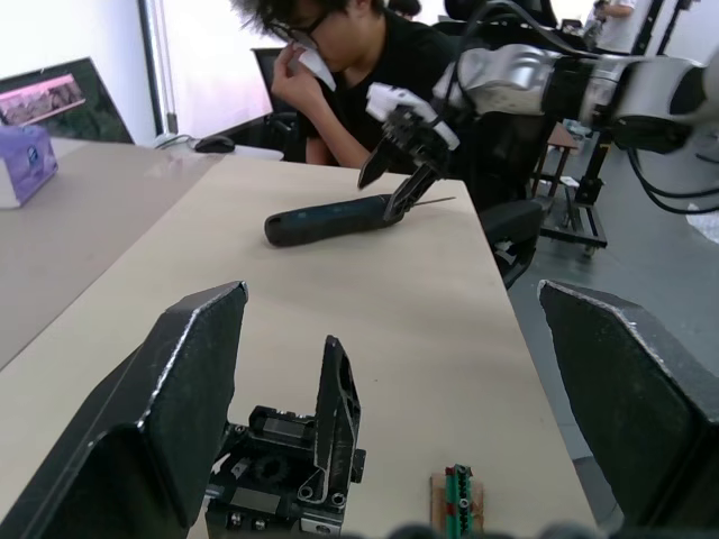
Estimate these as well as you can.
> distance camera pixel (409, 154)
Answer in cm.
Approximately 44.9 centimetres.
> Please determine how far apart pixel (335, 413) and pixel (699, 58) are. Answer in cm.
Close to 38.2 centimetres.
> From where this photo was taken, how far away is pixel (663, 96)? Answer in cm.
About 33.0 centimetres.
> Is pixel (335, 413) at a shallower depth than pixel (129, 233)?
yes
